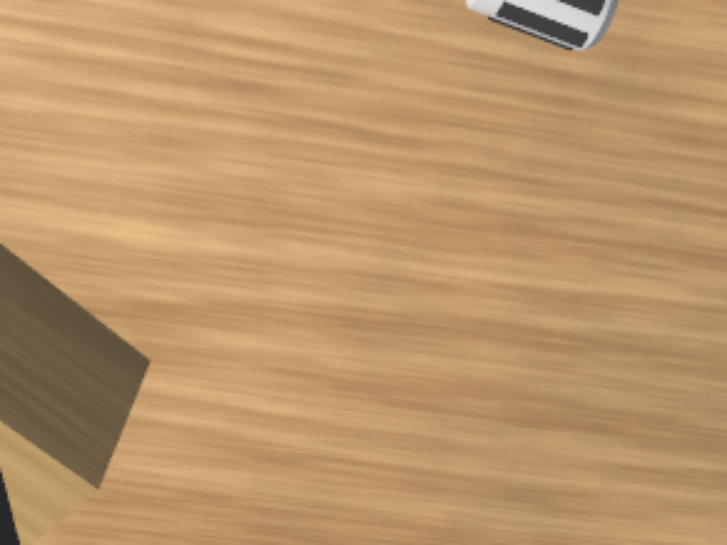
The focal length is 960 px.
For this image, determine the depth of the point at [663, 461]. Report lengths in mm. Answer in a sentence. Looking through the camera, the point at [663, 461] is about 370 mm away.
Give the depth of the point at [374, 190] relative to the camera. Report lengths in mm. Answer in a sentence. The image puts the point at [374, 190] at a depth of 317 mm.
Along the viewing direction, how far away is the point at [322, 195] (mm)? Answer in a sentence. The point at [322, 195] is at a depth of 319 mm.
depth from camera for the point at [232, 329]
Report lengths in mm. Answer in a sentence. The camera sees the point at [232, 329] at a depth of 346 mm.
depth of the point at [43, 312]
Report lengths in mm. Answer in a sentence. The distance between the lens and the point at [43, 312] is 327 mm.
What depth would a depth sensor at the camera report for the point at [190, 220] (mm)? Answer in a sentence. Measured from the camera, the point at [190, 220] is 325 mm away.
